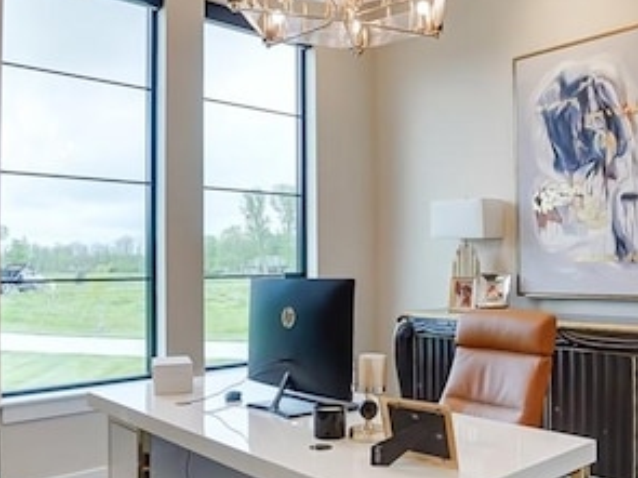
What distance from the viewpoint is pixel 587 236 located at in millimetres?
3812

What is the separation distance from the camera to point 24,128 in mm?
3731

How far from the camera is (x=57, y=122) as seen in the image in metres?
3.85

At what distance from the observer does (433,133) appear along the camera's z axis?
4789 millimetres

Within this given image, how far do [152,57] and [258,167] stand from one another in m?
1.02

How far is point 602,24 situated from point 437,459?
311 cm

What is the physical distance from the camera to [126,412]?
2480 mm

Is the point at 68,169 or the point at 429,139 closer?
the point at 68,169

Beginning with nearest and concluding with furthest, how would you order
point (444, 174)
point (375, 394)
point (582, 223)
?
point (375, 394) < point (582, 223) < point (444, 174)

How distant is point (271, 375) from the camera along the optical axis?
2.48 meters

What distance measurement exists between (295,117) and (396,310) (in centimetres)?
165

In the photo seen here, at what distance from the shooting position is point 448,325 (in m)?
3.81

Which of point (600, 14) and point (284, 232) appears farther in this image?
point (284, 232)

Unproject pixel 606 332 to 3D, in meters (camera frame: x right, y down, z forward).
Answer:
(1.44, 0.47, 3.21)

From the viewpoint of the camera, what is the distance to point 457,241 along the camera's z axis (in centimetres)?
459

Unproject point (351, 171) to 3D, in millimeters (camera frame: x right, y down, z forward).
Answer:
(257, -508, 5089)

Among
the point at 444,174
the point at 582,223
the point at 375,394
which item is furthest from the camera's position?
the point at 444,174

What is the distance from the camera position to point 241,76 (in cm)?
465

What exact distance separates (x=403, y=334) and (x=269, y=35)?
6.93 feet

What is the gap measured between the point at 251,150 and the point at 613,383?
2.80 metres

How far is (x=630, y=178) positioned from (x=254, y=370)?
95.3 inches

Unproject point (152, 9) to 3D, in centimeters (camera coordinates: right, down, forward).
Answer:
(-103, -141, 419)

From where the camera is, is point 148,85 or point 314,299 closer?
point 314,299
